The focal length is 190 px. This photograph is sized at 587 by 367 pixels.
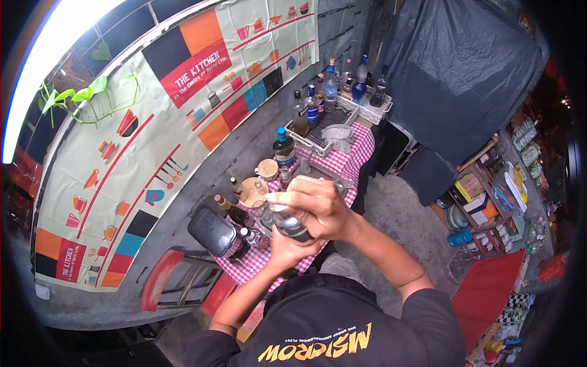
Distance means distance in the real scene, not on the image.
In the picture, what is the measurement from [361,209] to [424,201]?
0.729 meters

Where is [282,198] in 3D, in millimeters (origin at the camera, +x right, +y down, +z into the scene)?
(-13, 28, 261)

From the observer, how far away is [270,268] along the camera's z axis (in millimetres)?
356

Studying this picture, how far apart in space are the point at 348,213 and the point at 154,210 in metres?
0.607

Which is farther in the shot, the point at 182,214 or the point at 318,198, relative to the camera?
the point at 182,214

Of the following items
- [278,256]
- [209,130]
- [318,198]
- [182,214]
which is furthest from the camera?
[182,214]

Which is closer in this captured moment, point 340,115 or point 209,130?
point 209,130

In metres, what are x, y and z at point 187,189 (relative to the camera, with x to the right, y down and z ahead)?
(-0.399, 0.045, 0.638)

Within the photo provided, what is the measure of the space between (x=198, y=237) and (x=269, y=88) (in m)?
0.648

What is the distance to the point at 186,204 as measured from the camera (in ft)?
2.177

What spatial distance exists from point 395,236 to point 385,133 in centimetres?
93.8

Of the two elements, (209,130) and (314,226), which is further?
(209,130)

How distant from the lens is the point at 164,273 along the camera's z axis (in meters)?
0.665

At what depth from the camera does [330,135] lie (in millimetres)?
899

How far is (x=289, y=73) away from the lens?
739mm

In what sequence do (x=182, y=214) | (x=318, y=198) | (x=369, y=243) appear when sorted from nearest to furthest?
(x=318, y=198)
(x=369, y=243)
(x=182, y=214)

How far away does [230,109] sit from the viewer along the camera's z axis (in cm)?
60.1

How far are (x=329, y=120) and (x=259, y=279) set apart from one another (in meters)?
0.958

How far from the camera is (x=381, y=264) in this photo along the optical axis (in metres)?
0.316

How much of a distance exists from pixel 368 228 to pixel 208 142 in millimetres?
566

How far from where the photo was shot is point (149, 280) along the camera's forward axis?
57.2 cm

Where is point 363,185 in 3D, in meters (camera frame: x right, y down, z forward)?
(0.684, 0.077, 1.716)

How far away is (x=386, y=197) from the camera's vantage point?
163.1 centimetres
